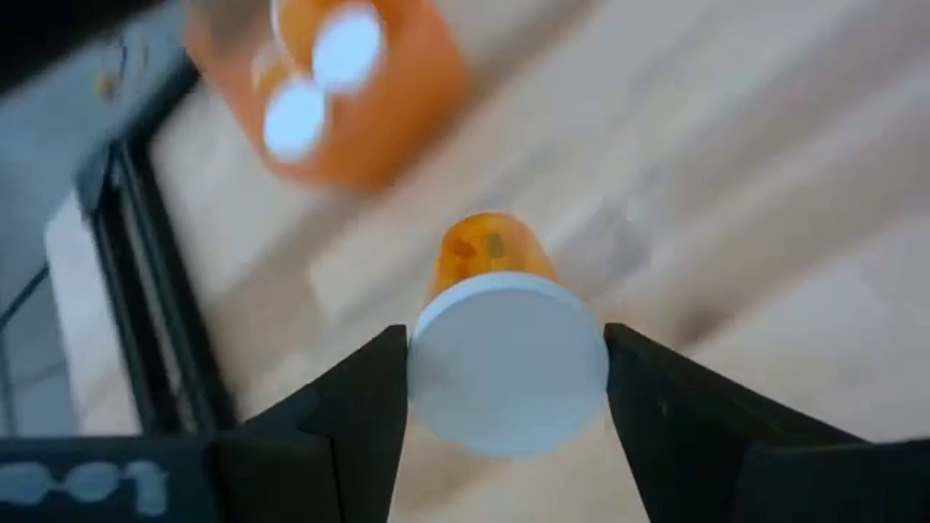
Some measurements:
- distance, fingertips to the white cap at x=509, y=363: 6 millimeters.
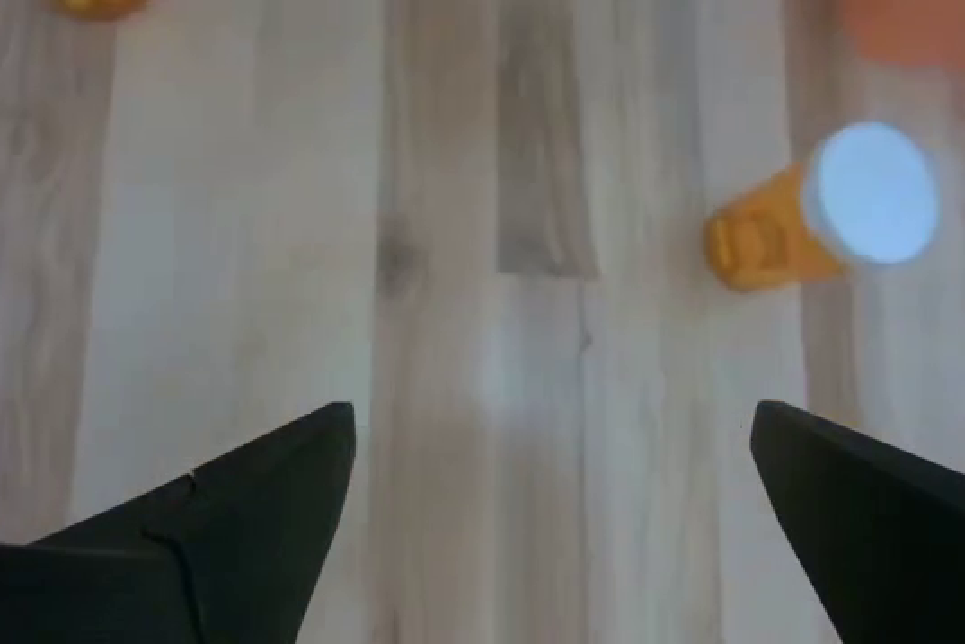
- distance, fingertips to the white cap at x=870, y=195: 136 millimeters.
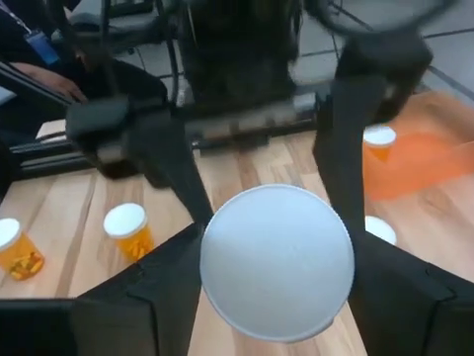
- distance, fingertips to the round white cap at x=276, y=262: 18 millimeters.
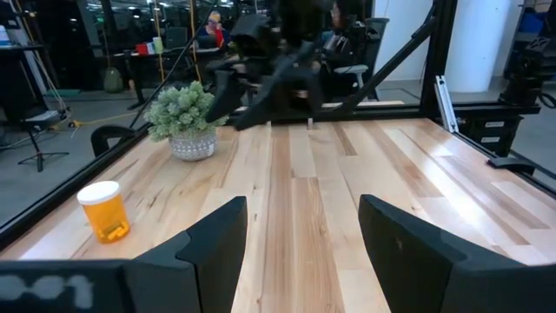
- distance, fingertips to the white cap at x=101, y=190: 323 millimeters.
